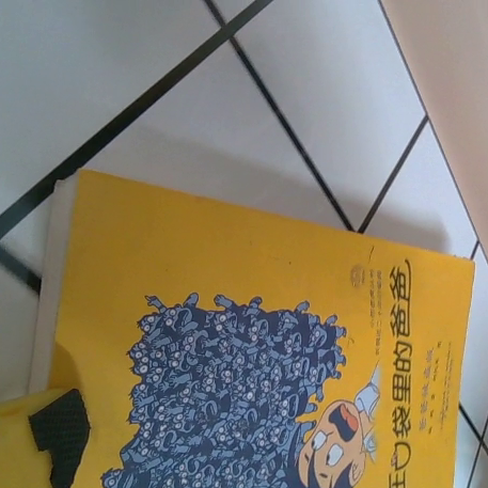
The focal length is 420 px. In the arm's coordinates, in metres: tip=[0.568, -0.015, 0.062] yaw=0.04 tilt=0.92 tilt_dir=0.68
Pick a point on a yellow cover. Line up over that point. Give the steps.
Yellow cover: at (233, 339)
Spot straight below the gripper: (199, 384)
Gap right in the image ~ 0.010 m
Gap up in the image ~ 0.012 m
Image right, in the arm's axes = (cos(yaw), sin(yaw)) = (cos(0.04), sin(0.04)) = (0.999, 0.040)
Image up, in the arm's axes = (-sin(yaw), cos(yaw)) = (-0.040, 0.999)
Move = gap right * image right + gap up * image up = 0.010 * (0.999, 0.040) + 0.012 * (-0.040, 0.999) = (0.010, 0.012) m
Target = tip + move = (0.568, -0.015) + (0.010, 0.012) = (0.578, -0.003) m
Distance to move = sqrt(0.010**2 + 0.012**2) = 0.016 m
Lined up already (within 0.02 m)? 0.016 < 0.02, so yes
